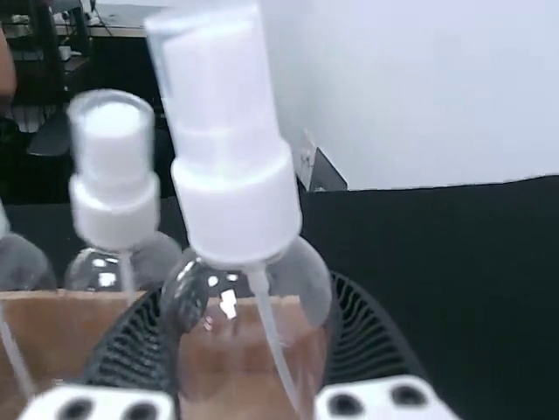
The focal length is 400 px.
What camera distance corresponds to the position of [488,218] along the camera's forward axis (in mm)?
326

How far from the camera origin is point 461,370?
0.696 ft

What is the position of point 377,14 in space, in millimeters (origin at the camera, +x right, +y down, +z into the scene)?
(209, -386, 804)

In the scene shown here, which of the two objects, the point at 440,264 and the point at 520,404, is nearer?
the point at 520,404

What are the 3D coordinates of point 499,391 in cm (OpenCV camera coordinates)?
(11.5, 9.5, 20.3)

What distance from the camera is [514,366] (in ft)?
0.707

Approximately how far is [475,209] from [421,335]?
0.152 m

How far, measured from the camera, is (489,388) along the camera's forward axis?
20.5 cm

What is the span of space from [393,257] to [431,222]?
0.191 ft

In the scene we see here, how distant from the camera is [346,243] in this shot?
29.8 centimetres

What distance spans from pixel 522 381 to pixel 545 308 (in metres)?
0.065

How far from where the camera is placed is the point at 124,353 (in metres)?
0.089

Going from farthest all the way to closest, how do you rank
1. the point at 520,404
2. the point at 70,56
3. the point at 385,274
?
the point at 70,56, the point at 385,274, the point at 520,404

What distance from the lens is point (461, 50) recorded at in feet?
2.024

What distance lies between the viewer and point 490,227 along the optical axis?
1.037 feet

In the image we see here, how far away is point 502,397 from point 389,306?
73 mm

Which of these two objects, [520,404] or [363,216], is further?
[363,216]

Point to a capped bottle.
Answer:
[241,307]
